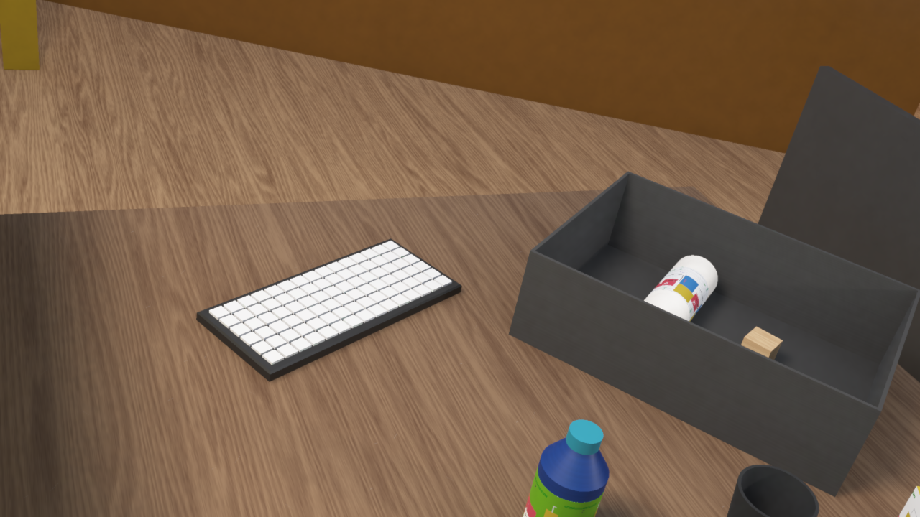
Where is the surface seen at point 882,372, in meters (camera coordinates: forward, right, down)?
(1.113, 0.491, 0.132)

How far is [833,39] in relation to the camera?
144.21 inches

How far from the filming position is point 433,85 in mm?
3859

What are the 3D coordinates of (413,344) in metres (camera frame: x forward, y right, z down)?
(1.104, -0.053, 0.099)

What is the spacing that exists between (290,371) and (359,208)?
1.246ft

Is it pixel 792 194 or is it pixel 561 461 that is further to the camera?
pixel 792 194

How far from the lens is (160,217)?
4.055 ft

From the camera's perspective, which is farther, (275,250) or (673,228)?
(673,228)

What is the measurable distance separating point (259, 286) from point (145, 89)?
2.442m

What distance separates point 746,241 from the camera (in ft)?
4.168

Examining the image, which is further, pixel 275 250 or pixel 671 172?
pixel 671 172

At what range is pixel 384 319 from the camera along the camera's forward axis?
1.112 meters

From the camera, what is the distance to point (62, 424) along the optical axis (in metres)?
0.902

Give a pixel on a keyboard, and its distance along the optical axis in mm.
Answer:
(326,307), 1107 mm

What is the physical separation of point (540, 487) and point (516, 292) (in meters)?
0.426

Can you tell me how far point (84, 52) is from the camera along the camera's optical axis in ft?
11.552

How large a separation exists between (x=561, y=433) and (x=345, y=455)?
0.773 ft

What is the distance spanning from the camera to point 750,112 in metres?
3.841
